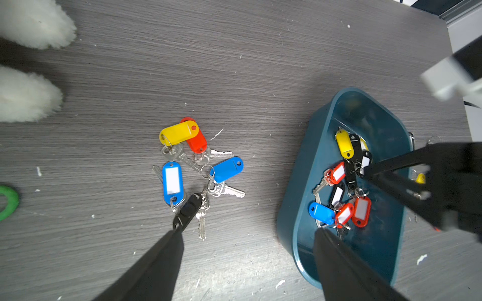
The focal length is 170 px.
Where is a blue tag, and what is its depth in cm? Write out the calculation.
Location: (228, 168)
Endpoints: (213, 176), (242, 161)
Size in the image = sqrt((242 - 213)**2 + (176 - 161)**2) = 33 px
Actual size ~ 4.5 cm
Depth = focal length * actual size / size in the image = 170 * 4.5 / 33 = 23.2 cm
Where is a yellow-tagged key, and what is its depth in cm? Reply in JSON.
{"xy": [184, 131], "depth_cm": 21.4}
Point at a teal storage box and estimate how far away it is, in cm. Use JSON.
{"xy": [354, 112], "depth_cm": 27.2}
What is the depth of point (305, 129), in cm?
28.4
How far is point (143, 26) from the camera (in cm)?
22.6
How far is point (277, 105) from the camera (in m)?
0.273
